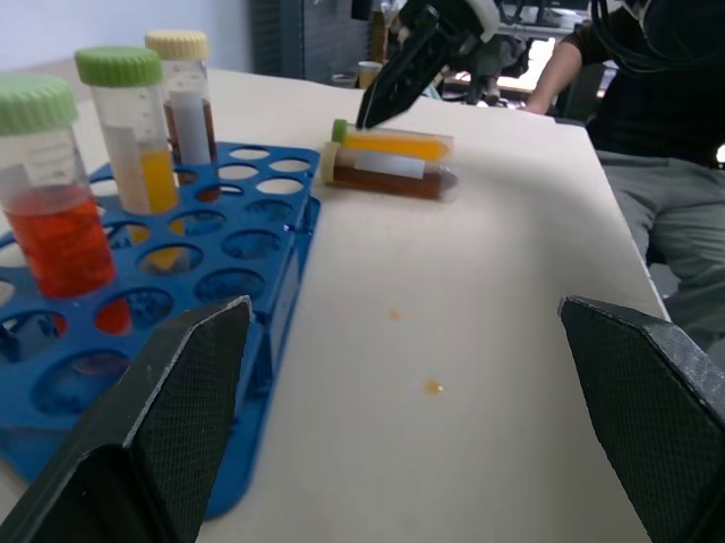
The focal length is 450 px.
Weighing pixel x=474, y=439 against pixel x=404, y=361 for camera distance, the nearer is pixel x=474, y=439.
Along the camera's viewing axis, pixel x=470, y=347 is 22.7 cm out.
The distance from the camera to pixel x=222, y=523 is 14.7 cm.
